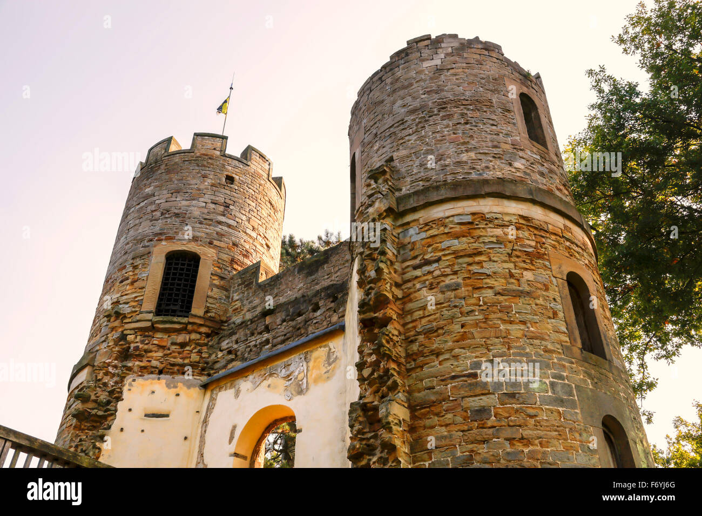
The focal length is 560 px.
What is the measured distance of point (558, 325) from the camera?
266 inches

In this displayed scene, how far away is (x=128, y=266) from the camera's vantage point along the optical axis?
11867 mm

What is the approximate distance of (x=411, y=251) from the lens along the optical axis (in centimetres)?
761

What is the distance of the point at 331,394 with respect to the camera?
8.14 metres

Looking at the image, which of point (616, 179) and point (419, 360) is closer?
point (419, 360)

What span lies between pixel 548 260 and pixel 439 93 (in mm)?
3483

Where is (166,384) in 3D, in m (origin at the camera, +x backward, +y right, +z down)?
(-10.21, -3.38, 2.30)

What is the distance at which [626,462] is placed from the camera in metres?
6.38

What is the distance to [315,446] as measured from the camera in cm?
788

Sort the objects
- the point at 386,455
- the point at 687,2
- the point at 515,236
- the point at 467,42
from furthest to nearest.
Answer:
1. the point at 687,2
2. the point at 467,42
3. the point at 515,236
4. the point at 386,455

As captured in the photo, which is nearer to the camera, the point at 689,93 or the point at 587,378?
the point at 587,378

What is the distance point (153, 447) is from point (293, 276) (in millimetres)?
3865

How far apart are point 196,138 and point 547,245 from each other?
31.4 ft

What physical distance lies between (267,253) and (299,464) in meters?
6.52

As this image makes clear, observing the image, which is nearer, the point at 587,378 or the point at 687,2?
the point at 587,378

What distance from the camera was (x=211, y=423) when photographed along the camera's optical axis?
31.9 feet

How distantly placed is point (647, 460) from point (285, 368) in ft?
17.3

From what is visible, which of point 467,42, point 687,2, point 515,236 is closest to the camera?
point 515,236

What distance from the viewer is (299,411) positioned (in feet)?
27.8

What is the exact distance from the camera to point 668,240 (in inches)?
446

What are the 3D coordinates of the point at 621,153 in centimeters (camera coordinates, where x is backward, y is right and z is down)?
(-1216, 588, -227)

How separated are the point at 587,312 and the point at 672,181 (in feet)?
18.2

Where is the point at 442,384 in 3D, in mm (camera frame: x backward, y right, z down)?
(-6344, 1038, 1437)
